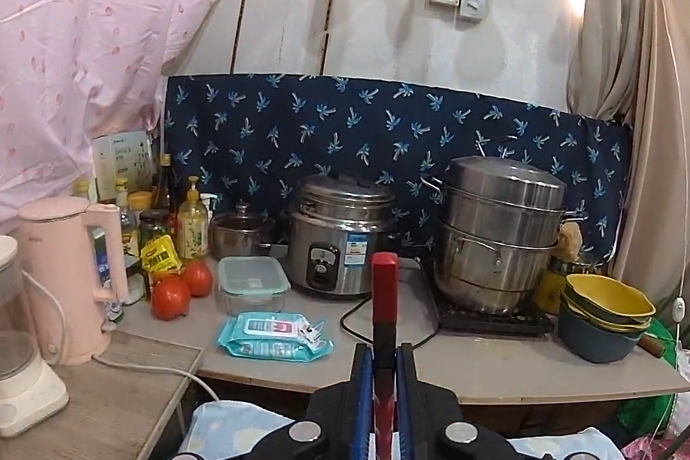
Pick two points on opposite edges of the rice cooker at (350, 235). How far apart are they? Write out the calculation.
True span ≈ 23.6 cm
Edges: (289, 230), (390, 239)
Apparent span = √((390 − 289)² + (239 − 230)²) = 101 px
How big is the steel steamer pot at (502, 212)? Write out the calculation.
True span ≈ 33.8 cm
Edges: (487, 313), (495, 157)
Apparent span = √((495 − 487)² + (313 − 157)²) = 156 px
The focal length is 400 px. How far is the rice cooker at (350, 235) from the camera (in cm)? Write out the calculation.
Depth = focal length × true span ÷ apparent span = 400 × 23.6 ÷ 101 = 93.5 cm
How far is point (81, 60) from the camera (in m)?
0.605
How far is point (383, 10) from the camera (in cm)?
105.3
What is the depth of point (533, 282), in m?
0.854
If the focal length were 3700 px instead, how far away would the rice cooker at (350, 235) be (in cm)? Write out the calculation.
Depth = focal length × true span ÷ apparent span = 3700 × 23.6 ÷ 101 = 864.6 cm
